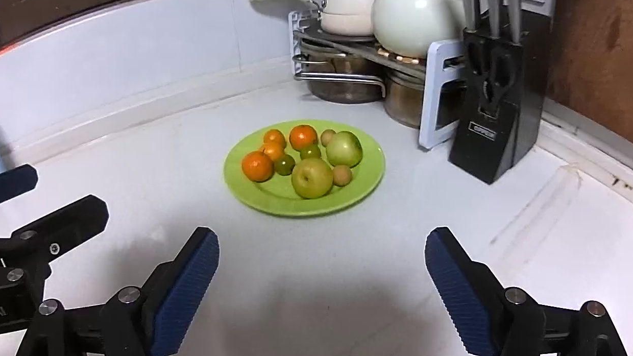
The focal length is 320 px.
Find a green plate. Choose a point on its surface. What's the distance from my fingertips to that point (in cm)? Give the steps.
Where the fingertips would meet: pixel (324, 228), depth ≈ 12.9 cm
Green plate: pixel (276, 197), depth ≈ 37.6 cm
Forward = object depth − fingertip depth = 37.6 − 12.9 = 24.7 cm
Right of the fingertips ≈ -5.6 cm
Down from the fingertips ≈ 3.1 cm
Distance = √(forward² + right² + down²) = √(24.7² + (-5.6)² + 3.1²) = 25.5 cm
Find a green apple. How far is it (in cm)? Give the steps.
Position in the image: (313, 179)
Opposite edges: (291, 180), (332, 176)
Apparent span = √((332 − 291)² + (180 − 176)²) = 41 px
Physical span ≈ 4.9 cm
Distance = focal length × physical span ÷ apparent span = 320 × 4.9 ÷ 41 = 38.2 cm
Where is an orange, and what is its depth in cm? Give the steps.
Position in the image: (256, 165)
Opposite edges: (246, 155), (269, 178)
Apparent span = √((269 − 246)² + (178 − 155)²) = 33 px
Physical span ≈ 4.3 cm
Distance = focal length × physical span ÷ apparent span = 320 × 4.3 ÷ 33 = 41.7 cm
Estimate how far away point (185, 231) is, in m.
0.341
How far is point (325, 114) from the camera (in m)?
0.589
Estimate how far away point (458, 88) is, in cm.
46.2
